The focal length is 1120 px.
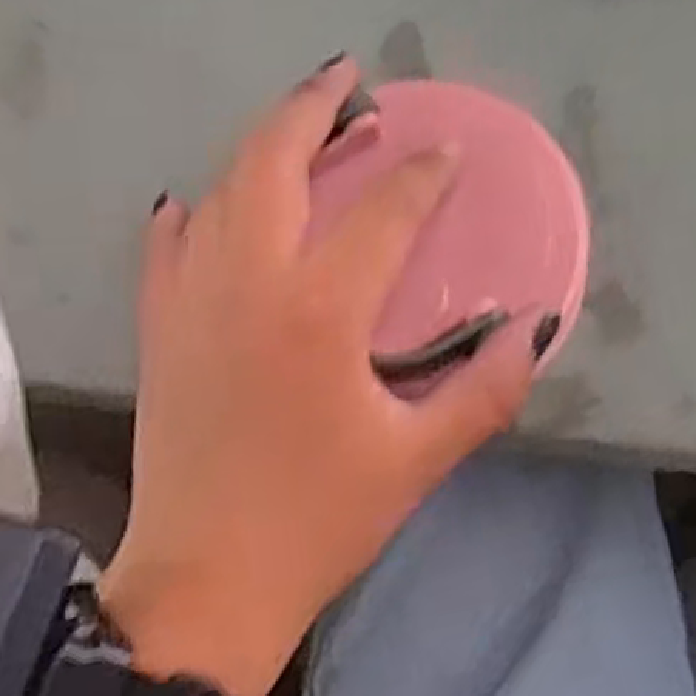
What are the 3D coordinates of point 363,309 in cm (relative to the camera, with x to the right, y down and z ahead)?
(0.4, -0.9, 27.6)

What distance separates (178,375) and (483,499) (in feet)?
0.520

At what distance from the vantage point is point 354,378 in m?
0.274

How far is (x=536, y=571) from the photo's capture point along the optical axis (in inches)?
15.62

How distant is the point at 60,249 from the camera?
346 millimetres

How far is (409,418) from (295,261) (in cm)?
4.8

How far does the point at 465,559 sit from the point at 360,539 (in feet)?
0.439

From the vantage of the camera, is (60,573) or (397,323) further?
(397,323)

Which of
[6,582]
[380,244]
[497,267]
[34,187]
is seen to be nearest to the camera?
[6,582]

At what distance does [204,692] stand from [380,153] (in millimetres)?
153

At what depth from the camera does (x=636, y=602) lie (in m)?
0.420

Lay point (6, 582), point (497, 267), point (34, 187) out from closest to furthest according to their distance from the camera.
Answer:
point (6, 582), point (497, 267), point (34, 187)

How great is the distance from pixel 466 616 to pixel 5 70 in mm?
238

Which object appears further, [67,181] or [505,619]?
[505,619]

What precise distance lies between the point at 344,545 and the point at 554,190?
0.118 metres

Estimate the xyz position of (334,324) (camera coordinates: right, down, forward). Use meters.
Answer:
(-0.003, -0.006, 0.273)

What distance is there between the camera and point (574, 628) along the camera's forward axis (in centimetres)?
39.6

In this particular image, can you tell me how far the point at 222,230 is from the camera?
0.952 ft

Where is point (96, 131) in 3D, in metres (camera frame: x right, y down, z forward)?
(-0.078, -0.067, 0.354)

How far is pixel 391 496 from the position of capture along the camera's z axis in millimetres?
277

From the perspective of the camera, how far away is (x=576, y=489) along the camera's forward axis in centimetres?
40.5

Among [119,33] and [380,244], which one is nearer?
[380,244]

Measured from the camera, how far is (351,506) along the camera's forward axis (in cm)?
27.4
